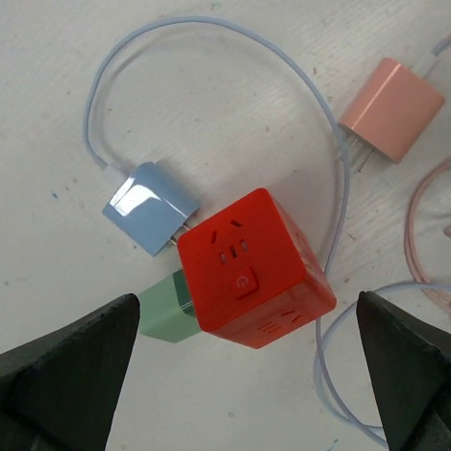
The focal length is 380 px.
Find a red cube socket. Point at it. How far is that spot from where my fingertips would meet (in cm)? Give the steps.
Where the fingertips would meet: at (248, 295), depth ~ 14.8 cm
Red cube socket: at (256, 279), depth ~ 17.6 cm
Ahead = object depth - fingertip depth = 17.6 - 14.8 = 2.8 cm
Right of the fingertips ~ 0.2 cm
Down from the fingertips ~ -0.3 cm
Total distance = sqrt(ahead**2 + right**2 + down**2) = sqrt(2.8**2 + 0.2**2 + (-0.3)**2) = 2.8 cm
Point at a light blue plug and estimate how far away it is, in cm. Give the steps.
Pixel: (151, 206)
Opposite edges: (127, 233), (174, 179)
Size in the image = sqrt((174 - 127)**2 + (233 - 179)**2) = 72 px
Physical size ~ 4.4 cm
Depth = focal length * physical size / size in the image = 380 * 4.4 / 72 = 23.2 cm
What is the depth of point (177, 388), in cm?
27.8
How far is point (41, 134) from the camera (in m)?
0.24
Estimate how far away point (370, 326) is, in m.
0.13
